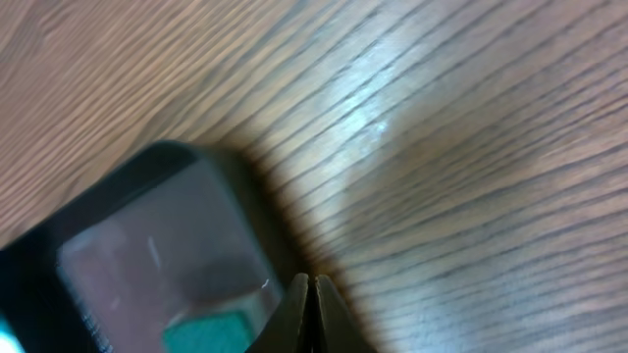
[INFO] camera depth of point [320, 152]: 16.0 centimeters.
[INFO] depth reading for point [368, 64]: 14.6 centimeters.
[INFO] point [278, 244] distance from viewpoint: 16.5 centimeters.
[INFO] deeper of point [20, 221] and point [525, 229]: Point [20, 221].
